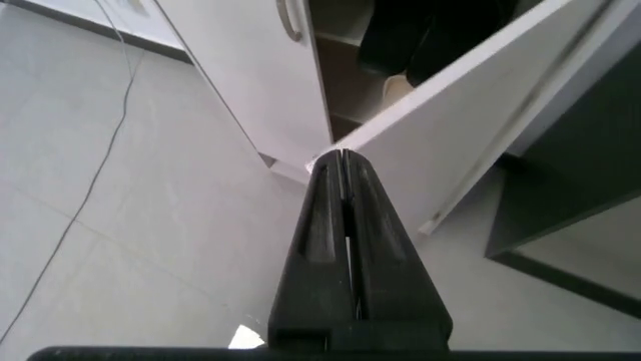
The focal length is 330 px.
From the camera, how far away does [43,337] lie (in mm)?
1152

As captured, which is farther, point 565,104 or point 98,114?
point 98,114

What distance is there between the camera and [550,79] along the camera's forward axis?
0.342 m

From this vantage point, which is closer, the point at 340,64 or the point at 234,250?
the point at 340,64

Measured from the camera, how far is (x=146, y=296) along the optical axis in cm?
113.4

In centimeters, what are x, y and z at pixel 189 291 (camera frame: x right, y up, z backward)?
(-43.9, -38.5, -111.5)

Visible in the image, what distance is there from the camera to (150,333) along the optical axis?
1090mm

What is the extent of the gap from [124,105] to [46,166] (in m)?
0.412

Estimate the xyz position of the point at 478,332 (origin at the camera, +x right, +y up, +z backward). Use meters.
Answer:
(0.452, -0.438, -0.928)

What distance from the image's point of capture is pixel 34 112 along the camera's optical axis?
1478 millimetres

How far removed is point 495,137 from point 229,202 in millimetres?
935

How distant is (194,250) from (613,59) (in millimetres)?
1230

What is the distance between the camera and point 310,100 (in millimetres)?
600

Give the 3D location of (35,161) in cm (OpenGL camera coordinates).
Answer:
(-120.8, 6.8, -139.5)

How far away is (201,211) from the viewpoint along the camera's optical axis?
1.195m

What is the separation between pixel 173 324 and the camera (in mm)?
1088

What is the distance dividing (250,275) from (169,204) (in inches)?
16.53

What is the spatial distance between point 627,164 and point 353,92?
50.8cm

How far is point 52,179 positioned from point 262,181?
913 millimetres

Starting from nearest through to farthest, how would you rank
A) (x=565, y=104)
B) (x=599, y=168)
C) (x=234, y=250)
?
(x=599, y=168) → (x=565, y=104) → (x=234, y=250)

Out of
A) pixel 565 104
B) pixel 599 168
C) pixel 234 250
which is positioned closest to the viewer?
pixel 599 168

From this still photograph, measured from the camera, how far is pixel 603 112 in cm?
58.9

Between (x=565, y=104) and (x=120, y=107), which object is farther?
(x=120, y=107)
